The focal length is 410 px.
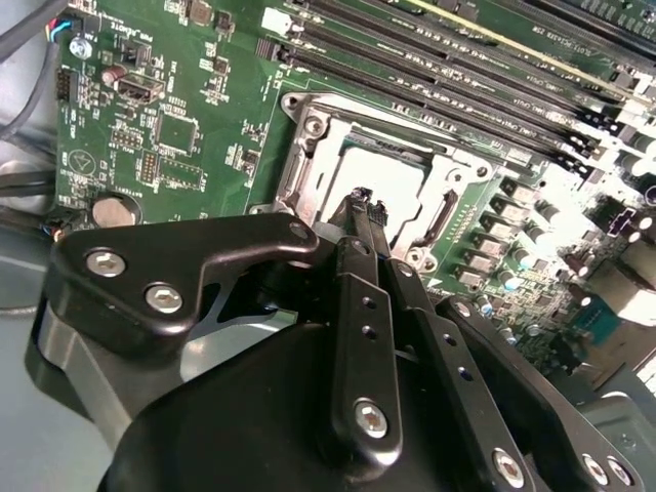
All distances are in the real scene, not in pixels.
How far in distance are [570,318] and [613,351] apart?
27mm

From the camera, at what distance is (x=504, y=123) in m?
0.18

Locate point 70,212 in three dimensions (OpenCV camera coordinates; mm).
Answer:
(-126, -15, 198)

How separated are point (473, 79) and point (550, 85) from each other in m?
0.03

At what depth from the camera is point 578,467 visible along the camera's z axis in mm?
77

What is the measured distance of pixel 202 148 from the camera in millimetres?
185

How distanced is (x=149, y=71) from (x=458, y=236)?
0.16 meters

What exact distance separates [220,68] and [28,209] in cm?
13.9

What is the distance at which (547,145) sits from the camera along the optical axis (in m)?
0.18

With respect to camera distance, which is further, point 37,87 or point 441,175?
point 441,175

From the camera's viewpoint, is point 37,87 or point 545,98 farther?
point 545,98

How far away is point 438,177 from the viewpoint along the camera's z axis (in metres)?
0.18

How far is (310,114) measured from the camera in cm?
17.2

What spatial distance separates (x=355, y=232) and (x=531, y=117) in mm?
101

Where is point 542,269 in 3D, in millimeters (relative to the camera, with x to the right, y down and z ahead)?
(118, 14, 221)

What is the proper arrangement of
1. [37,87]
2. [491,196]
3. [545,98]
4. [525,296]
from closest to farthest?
[37,87] < [545,98] < [491,196] < [525,296]

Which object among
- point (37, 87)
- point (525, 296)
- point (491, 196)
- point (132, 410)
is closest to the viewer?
point (132, 410)

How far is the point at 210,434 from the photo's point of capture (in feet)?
0.19

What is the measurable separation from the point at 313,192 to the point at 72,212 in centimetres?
12.0

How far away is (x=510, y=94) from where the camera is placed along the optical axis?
0.567 feet

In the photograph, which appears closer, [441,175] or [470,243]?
[441,175]

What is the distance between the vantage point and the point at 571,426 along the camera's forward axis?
3.40 inches

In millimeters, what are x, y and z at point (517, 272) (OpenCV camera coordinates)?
(105, 16, 222)
